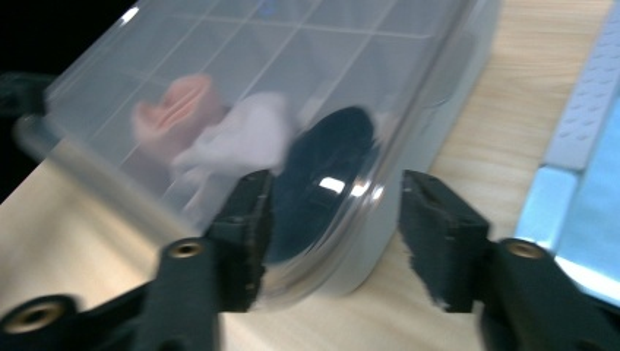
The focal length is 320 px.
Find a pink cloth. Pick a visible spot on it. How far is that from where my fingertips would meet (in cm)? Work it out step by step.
Where the fingertips would meet: at (334, 193), depth ≈ 11.2 cm
Pink cloth: at (171, 122), depth ≈ 19.0 cm
Ahead = object depth - fingertip depth = 19.0 - 11.2 = 7.8 cm
Right of the fingertips ≈ -9.1 cm
Down from the fingertips ≈ -3.8 cm
Distance = √(ahead² + right² + down²) = √(7.8² + (-9.1)² + (-3.8)²) = 12.6 cm
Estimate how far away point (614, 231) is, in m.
0.148
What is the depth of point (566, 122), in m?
0.100
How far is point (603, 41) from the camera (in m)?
0.111
